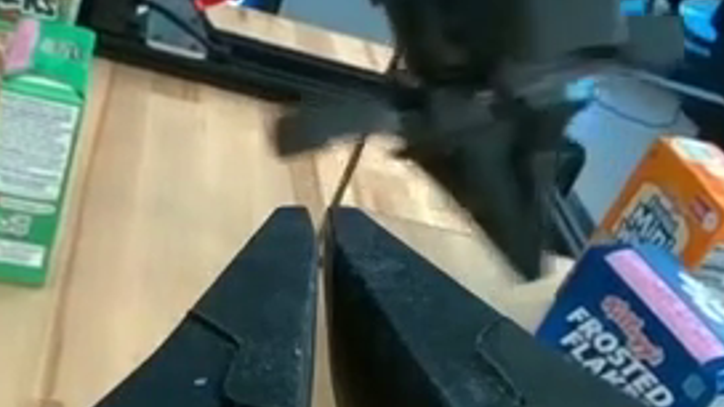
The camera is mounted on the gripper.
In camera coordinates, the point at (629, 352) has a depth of thirty-four centimetres.
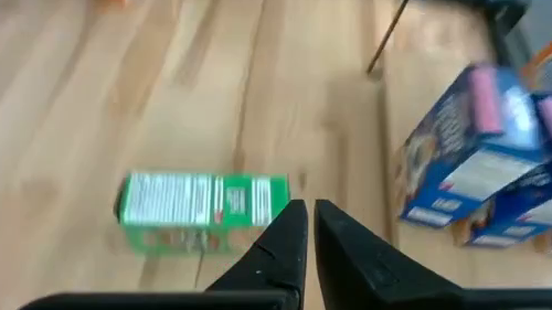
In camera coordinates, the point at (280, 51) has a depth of forty-six centimetres.
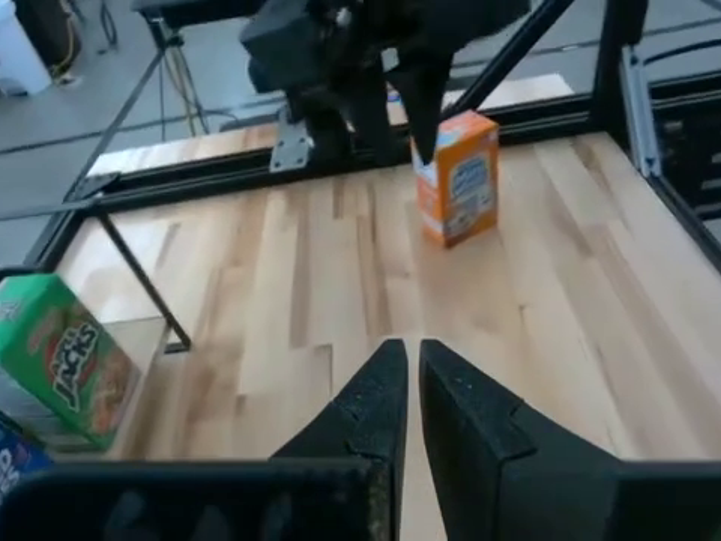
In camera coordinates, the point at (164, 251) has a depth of sixty centimetres.
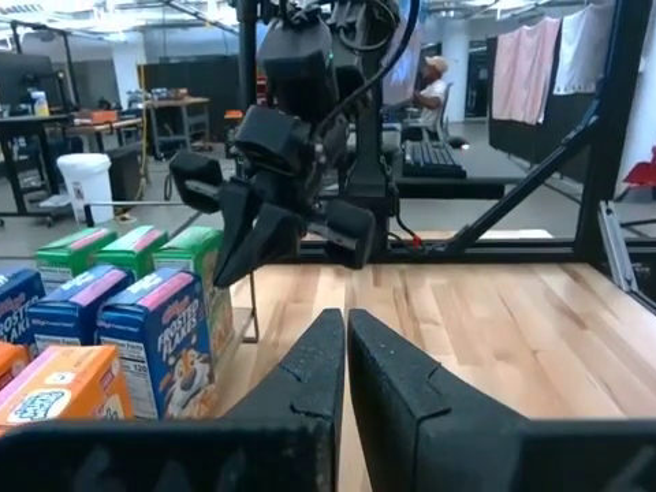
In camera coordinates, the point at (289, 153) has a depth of thirty-three centimetres.
